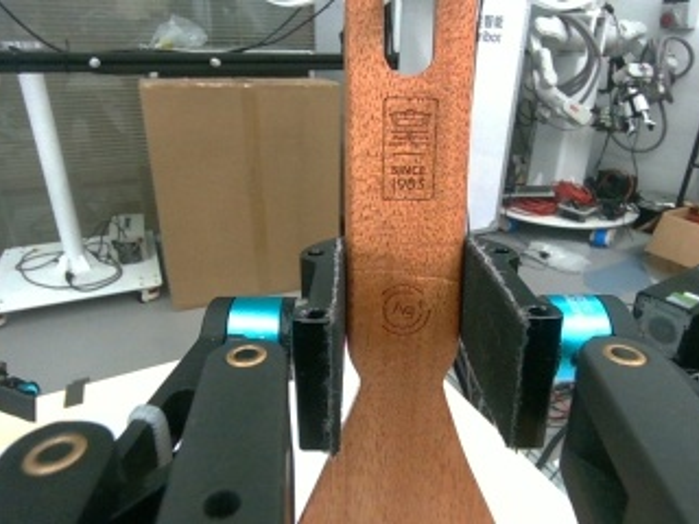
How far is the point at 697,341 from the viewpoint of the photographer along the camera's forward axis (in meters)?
1.365

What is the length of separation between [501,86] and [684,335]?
1419 mm

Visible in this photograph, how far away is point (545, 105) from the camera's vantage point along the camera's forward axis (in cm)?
248.7

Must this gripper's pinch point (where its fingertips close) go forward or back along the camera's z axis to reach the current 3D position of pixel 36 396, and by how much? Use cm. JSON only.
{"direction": "forward", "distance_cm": 27.6}

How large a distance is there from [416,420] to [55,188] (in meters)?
2.122

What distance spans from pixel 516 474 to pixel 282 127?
1.599 m

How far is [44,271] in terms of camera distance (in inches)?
81.48

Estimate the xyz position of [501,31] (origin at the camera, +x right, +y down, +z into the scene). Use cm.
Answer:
(69.0, -104.8, 213.9)

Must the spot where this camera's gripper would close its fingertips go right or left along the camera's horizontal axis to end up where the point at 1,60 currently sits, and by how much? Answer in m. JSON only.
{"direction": "left", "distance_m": 0.671}

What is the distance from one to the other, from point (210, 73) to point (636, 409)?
1168 mm

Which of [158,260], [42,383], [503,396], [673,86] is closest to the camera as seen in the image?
[503,396]

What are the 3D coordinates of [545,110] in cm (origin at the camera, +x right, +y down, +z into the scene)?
(104.8, -81.4, 252.1)

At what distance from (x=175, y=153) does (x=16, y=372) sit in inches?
36.25

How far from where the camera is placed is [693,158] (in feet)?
8.203

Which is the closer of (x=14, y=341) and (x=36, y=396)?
(x=36, y=396)

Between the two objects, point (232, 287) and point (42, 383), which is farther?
point (232, 287)

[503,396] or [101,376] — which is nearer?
[503,396]

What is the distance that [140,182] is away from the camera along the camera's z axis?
2.443 meters

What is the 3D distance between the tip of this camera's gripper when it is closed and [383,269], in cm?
1.2

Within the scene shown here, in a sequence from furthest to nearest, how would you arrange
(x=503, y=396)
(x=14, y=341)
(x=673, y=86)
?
(x=673, y=86)
(x=14, y=341)
(x=503, y=396)

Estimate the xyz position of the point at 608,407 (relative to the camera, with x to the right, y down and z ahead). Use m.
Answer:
(0.033, 0.019, 0.060)

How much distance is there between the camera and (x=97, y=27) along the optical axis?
7.131 ft

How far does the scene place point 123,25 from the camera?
2208mm

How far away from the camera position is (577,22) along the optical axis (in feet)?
7.811

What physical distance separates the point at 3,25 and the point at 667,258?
2.993 metres

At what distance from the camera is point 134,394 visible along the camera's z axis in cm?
59.8

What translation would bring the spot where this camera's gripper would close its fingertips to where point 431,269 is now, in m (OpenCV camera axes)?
(0.007, -0.007, -0.010)
